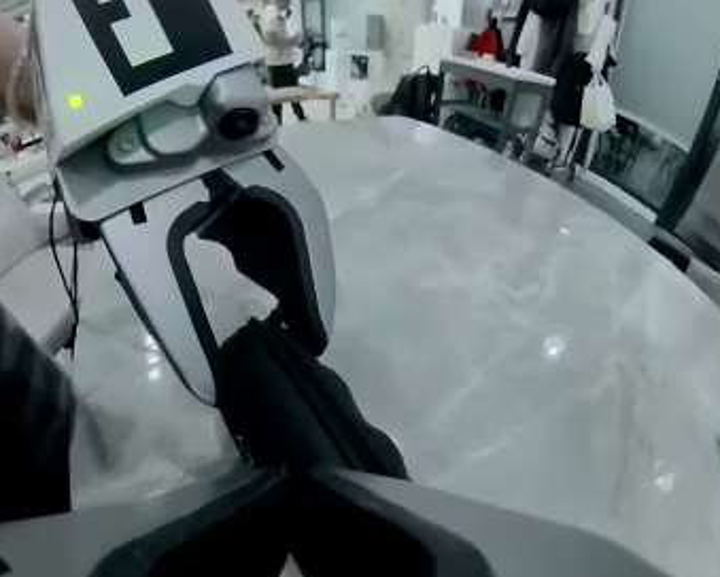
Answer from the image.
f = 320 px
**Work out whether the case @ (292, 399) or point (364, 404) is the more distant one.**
point (364, 404)

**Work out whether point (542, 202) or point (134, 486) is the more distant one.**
point (542, 202)

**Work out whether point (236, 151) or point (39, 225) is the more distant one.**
point (39, 225)

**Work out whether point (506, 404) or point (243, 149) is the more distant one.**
point (506, 404)

